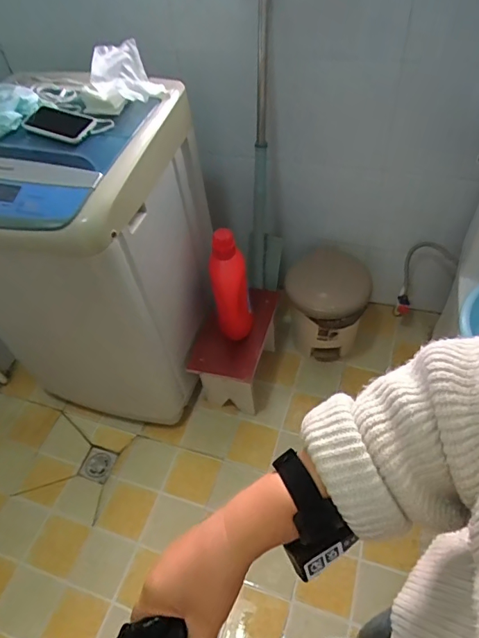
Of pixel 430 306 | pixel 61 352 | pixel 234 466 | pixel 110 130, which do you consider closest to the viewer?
pixel 110 130

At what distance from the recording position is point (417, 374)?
36.3 cm

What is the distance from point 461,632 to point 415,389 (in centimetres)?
16.9

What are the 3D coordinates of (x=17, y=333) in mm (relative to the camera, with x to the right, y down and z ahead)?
(-615, 41, 1241)

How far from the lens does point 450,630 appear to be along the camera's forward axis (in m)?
0.32

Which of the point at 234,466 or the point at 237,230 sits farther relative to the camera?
the point at 237,230

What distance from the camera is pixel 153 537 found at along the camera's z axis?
1.36 m

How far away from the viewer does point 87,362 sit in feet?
4.31

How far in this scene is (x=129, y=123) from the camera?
39.98 inches

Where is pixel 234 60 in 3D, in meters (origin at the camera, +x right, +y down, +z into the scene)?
(-0.014, -0.695, 1.206)

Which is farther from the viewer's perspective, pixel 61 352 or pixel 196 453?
pixel 196 453

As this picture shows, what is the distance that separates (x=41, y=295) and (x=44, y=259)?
0.395 feet

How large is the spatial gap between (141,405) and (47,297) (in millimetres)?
602

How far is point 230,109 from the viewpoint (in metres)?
1.33

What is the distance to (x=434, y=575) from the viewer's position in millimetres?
398

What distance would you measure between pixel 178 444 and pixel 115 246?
83.3 centimetres

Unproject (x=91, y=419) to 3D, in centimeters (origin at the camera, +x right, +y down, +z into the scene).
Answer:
(-53.7, 36.6, 162.5)

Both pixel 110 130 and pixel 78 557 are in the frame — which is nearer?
pixel 110 130

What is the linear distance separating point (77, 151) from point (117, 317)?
376 millimetres

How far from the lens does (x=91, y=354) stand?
126.1cm

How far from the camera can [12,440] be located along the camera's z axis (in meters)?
1.62

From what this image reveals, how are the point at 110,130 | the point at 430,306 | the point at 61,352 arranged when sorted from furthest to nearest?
the point at 430,306 > the point at 61,352 > the point at 110,130

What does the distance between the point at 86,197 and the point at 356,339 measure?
111.5cm
